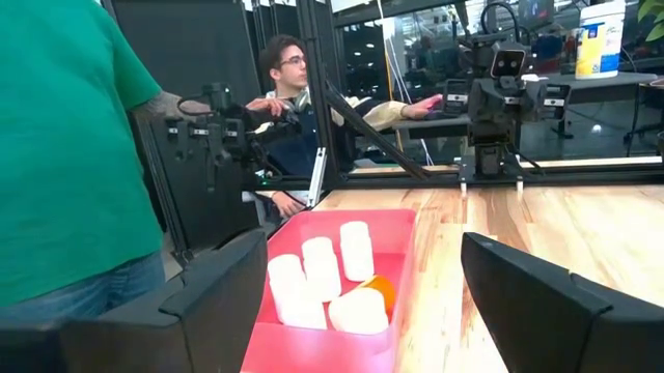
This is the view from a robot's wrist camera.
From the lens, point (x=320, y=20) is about 74.5 centimetres away.
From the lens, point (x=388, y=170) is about 85.8 centimetres away.
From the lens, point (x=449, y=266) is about 44.9 centimetres away.
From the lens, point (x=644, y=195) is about 56.3 centimetres away.
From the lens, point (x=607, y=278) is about 38.0 centimetres away.
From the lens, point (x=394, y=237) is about 49.5 centimetres away.
